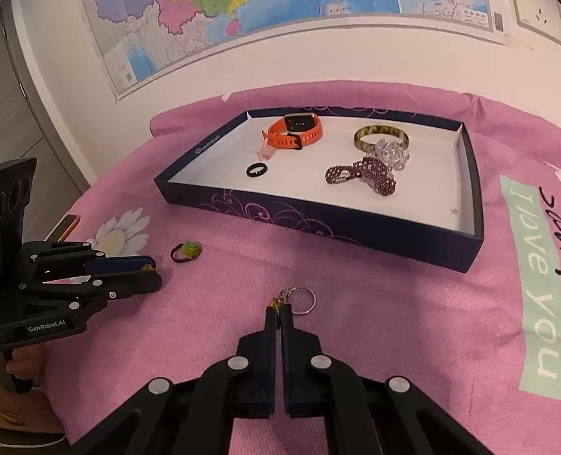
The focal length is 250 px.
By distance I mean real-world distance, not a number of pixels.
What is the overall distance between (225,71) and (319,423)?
53.6cm

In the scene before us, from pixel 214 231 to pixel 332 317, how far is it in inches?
4.92

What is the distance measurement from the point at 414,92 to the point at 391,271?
0.962 ft

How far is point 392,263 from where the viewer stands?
145mm

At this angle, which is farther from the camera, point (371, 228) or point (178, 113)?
point (178, 113)

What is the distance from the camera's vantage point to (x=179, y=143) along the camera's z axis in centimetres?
43.4

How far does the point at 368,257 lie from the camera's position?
0.503 ft

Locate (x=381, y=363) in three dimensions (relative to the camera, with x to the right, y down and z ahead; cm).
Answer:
(5.1, 6.6, 10.4)

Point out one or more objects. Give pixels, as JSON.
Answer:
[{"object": "pendant", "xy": [274, 306]}]

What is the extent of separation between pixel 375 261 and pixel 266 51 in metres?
0.398

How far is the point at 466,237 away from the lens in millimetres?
109

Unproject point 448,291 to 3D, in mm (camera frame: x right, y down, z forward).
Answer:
(100, 35, 120)

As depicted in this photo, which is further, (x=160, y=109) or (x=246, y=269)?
(x=160, y=109)

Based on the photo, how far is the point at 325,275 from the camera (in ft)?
0.498

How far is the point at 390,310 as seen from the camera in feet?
0.406

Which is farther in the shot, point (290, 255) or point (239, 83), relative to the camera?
point (239, 83)

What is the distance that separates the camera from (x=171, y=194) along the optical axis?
0.249 meters

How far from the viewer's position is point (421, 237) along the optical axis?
128 millimetres
